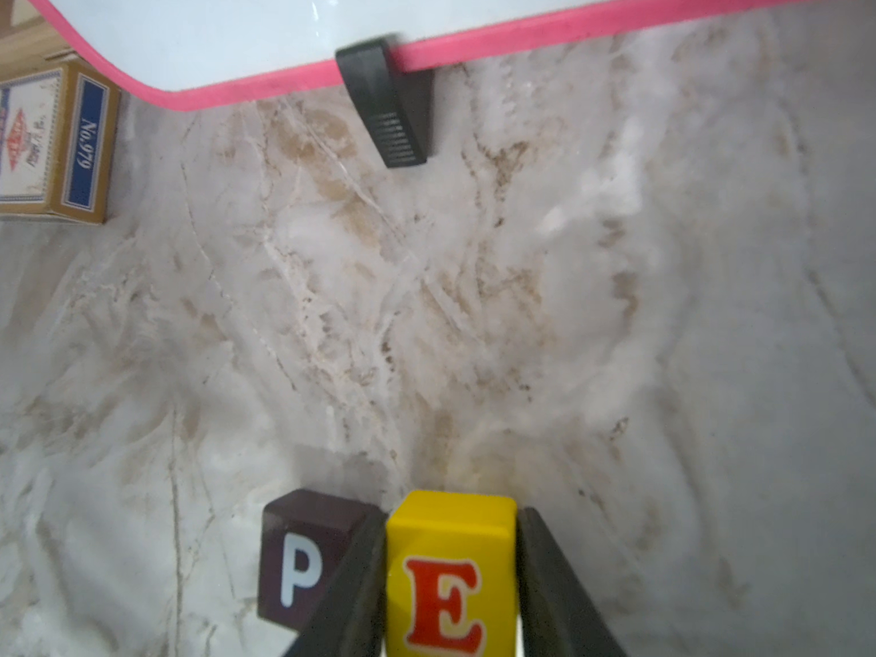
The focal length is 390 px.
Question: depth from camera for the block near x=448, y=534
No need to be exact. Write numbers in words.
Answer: eight centimetres

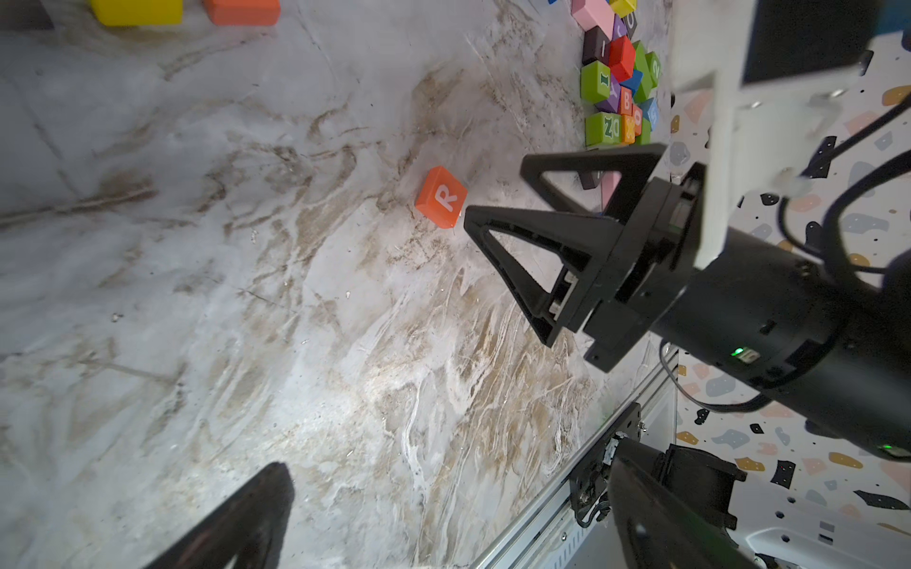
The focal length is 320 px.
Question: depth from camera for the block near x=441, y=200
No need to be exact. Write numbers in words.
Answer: twenty-three centimetres

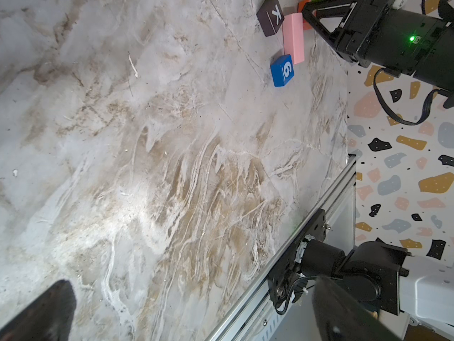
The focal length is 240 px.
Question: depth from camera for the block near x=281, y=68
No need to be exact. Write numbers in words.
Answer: thirty-one centimetres

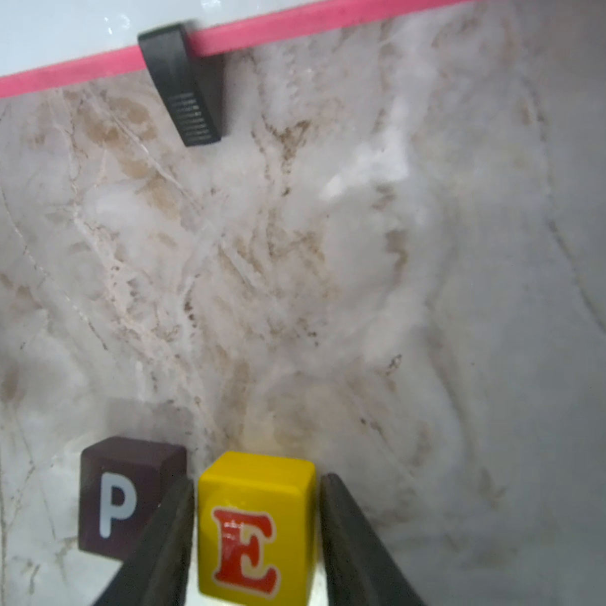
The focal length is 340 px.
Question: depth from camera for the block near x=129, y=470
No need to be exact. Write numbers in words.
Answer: ten centimetres

